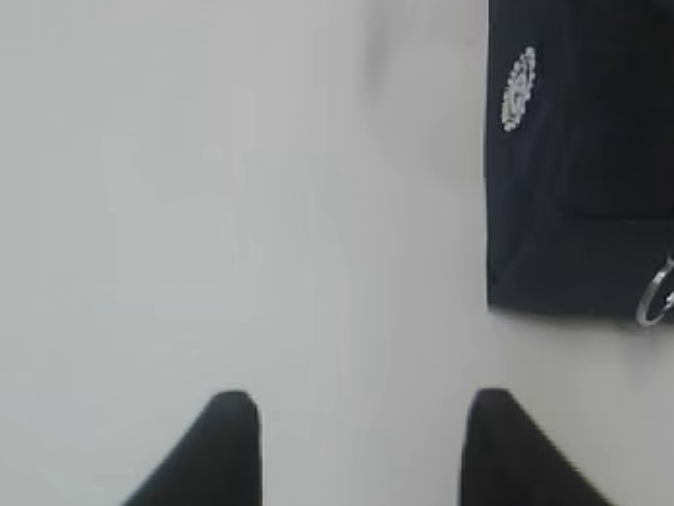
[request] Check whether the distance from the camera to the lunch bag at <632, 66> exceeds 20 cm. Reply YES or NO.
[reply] YES.
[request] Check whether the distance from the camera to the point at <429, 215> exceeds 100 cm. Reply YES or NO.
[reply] NO.
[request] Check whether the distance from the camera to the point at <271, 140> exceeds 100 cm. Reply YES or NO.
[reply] NO.
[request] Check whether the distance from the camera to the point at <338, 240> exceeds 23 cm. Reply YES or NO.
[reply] YES.
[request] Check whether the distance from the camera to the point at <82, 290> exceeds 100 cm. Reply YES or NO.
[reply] NO.
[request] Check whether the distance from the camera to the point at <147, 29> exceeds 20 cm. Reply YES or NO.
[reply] YES.
